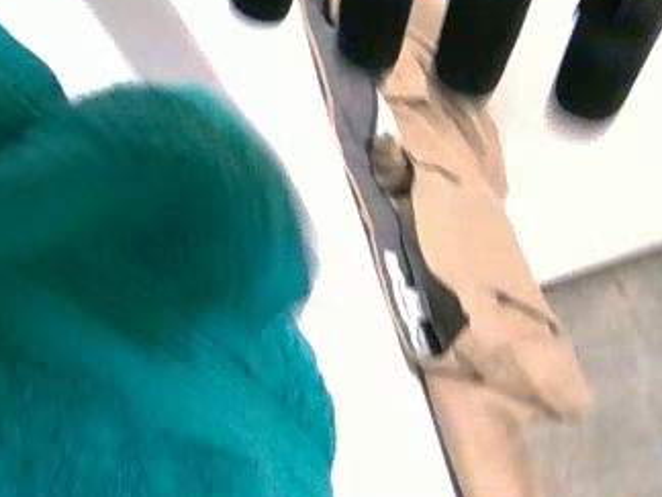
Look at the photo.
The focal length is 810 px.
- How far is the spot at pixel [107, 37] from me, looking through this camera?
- roughly 283 millimeters
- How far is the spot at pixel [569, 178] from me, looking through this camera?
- roughly 855 millimeters
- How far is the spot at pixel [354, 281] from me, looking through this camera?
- roughly 446 millimeters
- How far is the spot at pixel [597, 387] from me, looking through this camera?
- roughly 804 millimeters
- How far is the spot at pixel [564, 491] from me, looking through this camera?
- roughly 744 millimeters
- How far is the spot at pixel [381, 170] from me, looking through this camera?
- roughly 549 millimeters
